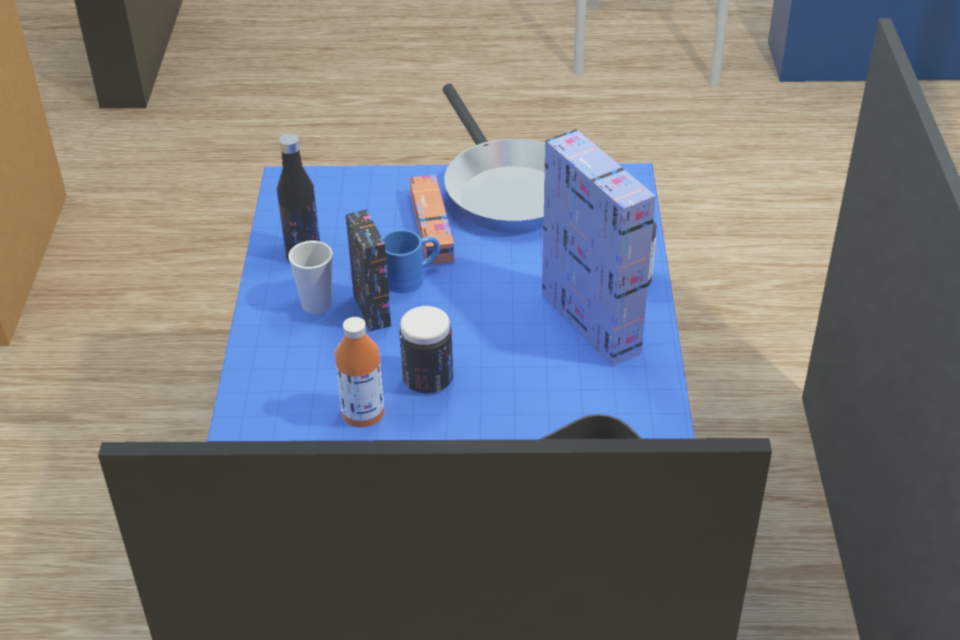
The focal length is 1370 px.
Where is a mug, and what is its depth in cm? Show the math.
Location: (406, 259)
Edge pixels: (409, 231), (416, 289)
Size in the image = sqrt((416 - 409)**2 + (289 - 231)**2) = 58 px
Physical size ~ 9.4 cm
Distance = focal length * physical size / size in the image = 1370 * 9.4 / 58 = 222.0 cm
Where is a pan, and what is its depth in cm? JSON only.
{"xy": [496, 178], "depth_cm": 243.2}
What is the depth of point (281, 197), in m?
2.180
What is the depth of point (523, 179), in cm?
242.9
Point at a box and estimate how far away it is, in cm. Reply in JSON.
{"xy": [596, 245], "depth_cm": 197.8}
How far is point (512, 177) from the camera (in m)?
2.434
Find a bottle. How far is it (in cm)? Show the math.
Location: (295, 197)
Edge pixels: (278, 199), (314, 194)
Size in the image = sqrt((314 - 278)**2 + (199 - 194)**2) = 36 px
Physical size ~ 5.7 cm
Distance = focal length * physical size / size in the image = 1370 * 5.7 / 36 = 216.9 cm
